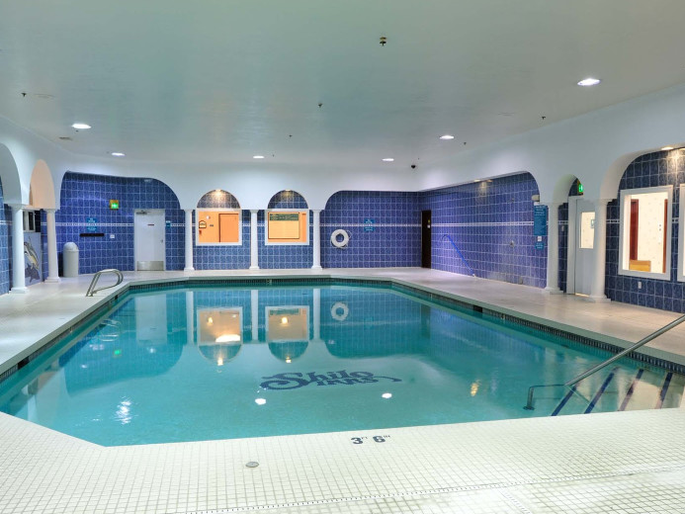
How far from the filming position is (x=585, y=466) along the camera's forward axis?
2701mm

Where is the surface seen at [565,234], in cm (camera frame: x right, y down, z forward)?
(395, -39, 974)

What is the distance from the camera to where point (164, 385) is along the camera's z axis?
5.00m

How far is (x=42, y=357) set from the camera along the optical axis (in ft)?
19.0

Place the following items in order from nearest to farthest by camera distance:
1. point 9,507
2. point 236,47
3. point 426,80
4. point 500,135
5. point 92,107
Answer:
point 9,507
point 236,47
point 426,80
point 92,107
point 500,135

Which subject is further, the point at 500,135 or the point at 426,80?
the point at 500,135

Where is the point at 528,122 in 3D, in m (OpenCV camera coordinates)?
(3.01, -2.19, 8.91)

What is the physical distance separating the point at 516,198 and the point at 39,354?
357 inches

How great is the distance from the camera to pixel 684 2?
4108mm

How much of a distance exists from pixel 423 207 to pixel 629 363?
1069 cm

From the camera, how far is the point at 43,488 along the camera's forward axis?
239 centimetres

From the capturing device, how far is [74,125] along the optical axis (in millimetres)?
8979

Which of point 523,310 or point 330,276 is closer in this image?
point 523,310

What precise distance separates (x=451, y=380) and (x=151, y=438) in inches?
110

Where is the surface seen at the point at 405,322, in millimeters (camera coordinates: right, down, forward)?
(957, 997, 8293)

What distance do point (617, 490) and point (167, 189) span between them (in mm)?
13557

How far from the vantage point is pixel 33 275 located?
36.7 feet

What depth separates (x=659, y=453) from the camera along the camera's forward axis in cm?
290

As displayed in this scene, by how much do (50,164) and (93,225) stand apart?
9.15 ft

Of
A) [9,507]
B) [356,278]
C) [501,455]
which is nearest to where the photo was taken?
[9,507]

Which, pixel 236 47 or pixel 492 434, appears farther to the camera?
pixel 236 47

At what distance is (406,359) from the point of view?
19.8ft

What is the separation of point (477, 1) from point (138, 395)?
4.20 metres
